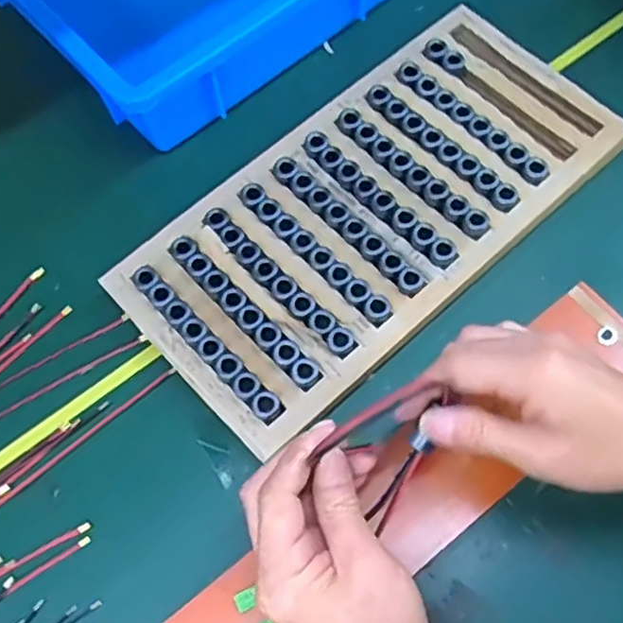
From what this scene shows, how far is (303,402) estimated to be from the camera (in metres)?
0.427

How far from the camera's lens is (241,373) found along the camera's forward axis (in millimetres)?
430

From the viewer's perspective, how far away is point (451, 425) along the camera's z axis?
35.5 centimetres

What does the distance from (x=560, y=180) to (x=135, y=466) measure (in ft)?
1.138

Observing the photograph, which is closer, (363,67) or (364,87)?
(364,87)

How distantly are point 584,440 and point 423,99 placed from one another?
0.291 m

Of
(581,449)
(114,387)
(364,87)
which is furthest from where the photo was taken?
(364,87)

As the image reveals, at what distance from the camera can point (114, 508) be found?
0.431 meters

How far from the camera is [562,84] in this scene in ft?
1.677

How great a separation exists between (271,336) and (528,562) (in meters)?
0.212

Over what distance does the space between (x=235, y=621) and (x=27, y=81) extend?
47.4cm

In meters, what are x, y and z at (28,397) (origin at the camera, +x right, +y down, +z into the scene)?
(-0.189, 0.058, 0.468)

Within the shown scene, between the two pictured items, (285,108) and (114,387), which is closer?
(114,387)

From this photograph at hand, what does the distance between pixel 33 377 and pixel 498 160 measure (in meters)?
0.355

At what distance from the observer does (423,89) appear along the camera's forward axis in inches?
20.07

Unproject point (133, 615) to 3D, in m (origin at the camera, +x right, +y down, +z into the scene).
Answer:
(-0.105, 0.180, 0.401)

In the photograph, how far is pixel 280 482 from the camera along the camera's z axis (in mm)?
340

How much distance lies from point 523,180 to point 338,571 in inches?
11.62

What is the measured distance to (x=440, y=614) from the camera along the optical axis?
0.383 metres

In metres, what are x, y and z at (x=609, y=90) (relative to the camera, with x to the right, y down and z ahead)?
(0.241, -0.178, 0.544)

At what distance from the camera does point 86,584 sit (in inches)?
16.16

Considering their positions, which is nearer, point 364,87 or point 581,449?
point 581,449

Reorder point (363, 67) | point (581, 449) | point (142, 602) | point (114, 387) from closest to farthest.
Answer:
point (581, 449)
point (142, 602)
point (114, 387)
point (363, 67)
